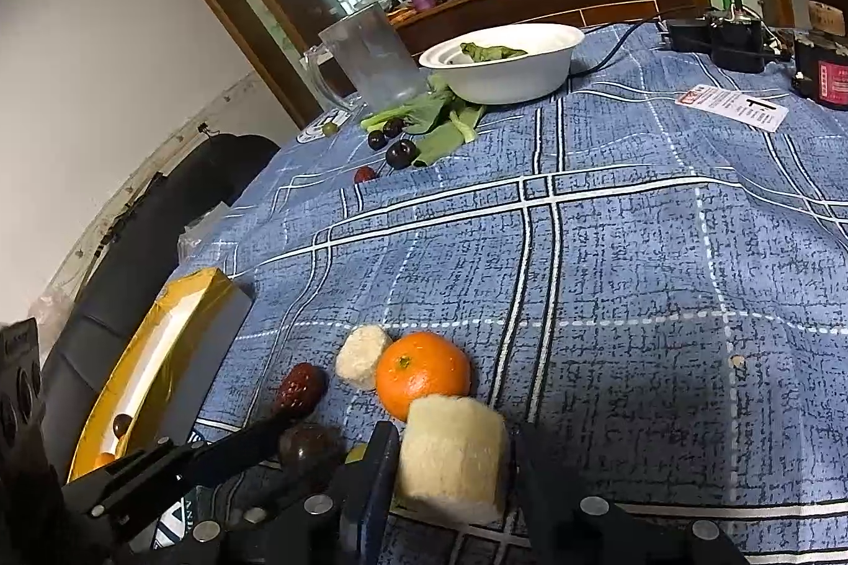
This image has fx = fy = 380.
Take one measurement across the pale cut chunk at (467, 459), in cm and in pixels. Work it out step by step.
True size ≈ 3.1 cm
Edge pixels: (400, 454), (506, 463)
Size in pixels = √((506 - 400)² + (463 - 454)²) = 106 px
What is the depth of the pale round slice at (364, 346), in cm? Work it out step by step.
True size ≈ 2.9 cm
Edge pixels: (350, 384), (373, 325)
Size in pixels = √((373 - 350)² + (384 - 325)²) = 63 px
Distance from the camera = focal length × true size / size in pixels = 380 × 2.9 / 63 = 17.5 cm
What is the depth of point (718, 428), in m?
0.096
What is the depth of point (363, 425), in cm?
16.0
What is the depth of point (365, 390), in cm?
17.0
